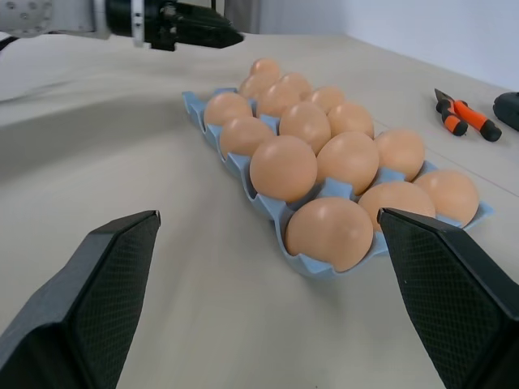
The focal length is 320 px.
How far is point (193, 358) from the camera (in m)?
0.139
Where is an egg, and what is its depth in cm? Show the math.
Position in the image: (330, 230)
Opposite edges: (292, 217), (369, 245)
Apparent size = sqrt((369 - 292)^2 + (245 - 217)^2) = 82 px
Actual size: about 4.3 cm
Distance from the camera = focal length * actual size / apparent size = 320 * 4.3 / 82 = 16.8 cm
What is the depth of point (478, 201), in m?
0.204
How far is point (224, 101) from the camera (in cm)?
26.3
